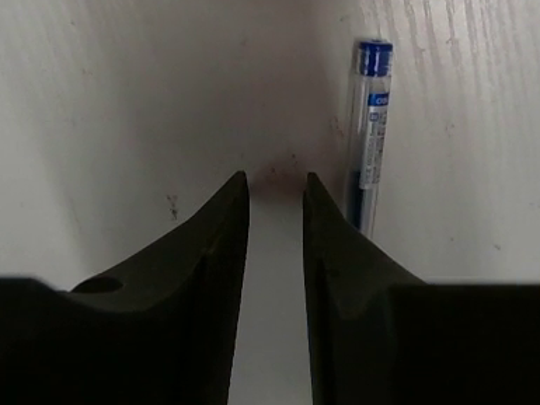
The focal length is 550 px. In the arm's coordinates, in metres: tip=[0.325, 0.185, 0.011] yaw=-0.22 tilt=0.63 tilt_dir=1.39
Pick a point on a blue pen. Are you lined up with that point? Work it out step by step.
Blue pen: at (370, 81)
Where the gripper would land if lowered straight down: (274, 184)
Error right in the picture ~ 0.025 m
Error up in the picture ~ 0.029 m
Picture right, in the arm's axes = (cos(yaw), sin(yaw)) = (cos(-0.22), sin(-0.22)) = (0.976, -0.218)
Picture up, in the arm's axes = (-sin(yaw), cos(yaw)) = (0.218, 0.976)
Move = error right * picture right + error up * picture up = 0.025 * (0.976, -0.218) + 0.029 * (0.218, 0.976) = (0.031, 0.023) m
New position = tip + move = (0.325, 0.185) + (0.031, 0.023) = (0.356, 0.208) m
Distance to move = sqrt(0.031**2 + 0.023**2) = 0.039 m
Lined up (within 0.02 m)? 0.039 >= 0.02, so no
